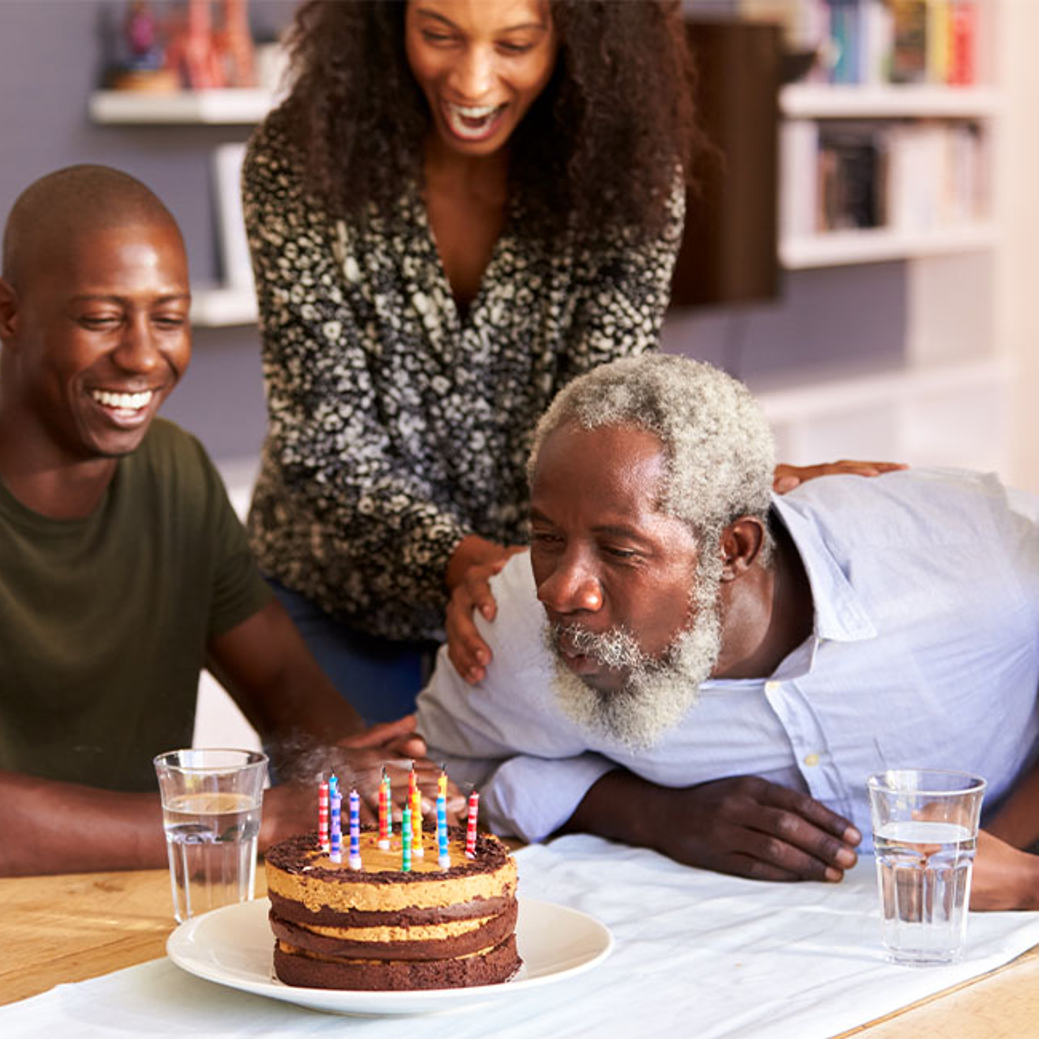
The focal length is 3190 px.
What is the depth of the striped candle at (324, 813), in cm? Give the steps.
Edge pixels: (323, 774), (322, 853)
True size ≈ 4.9 cm
Size in pixels = sqrt((323 - 322)^2 + (853 - 774)^2) = 79 px
Distance from the camera = focal length * true size / size in pixels = 3190 * 4.9 / 79 = 197.9 cm
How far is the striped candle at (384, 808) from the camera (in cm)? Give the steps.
Edge pixels: (384, 768), (384, 850)
True size ≈ 5.1 cm
Size in pixels = 850 - 768 = 82 px
Distance from the camera = focal length * true size / size in pixels = 3190 * 5.1 / 82 = 198.4 cm
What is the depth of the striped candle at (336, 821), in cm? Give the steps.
Edge pixels: (337, 788), (335, 863)
True size ≈ 4.7 cm
Size in pixels = sqrt((337 - 335)^2 + (863 - 788)^2) = 75 px
Distance from the camera = focal length * true size / size in pixels = 3190 * 4.7 / 75 = 199.9 cm
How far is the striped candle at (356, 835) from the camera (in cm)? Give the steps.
Edge pixels: (355, 791), (355, 870)
True size ≈ 4.9 cm
Size in pixels = 870 - 791 = 79 px
Distance from the camera = focal length * true size / size in pixels = 3190 * 4.9 / 79 = 197.9 cm
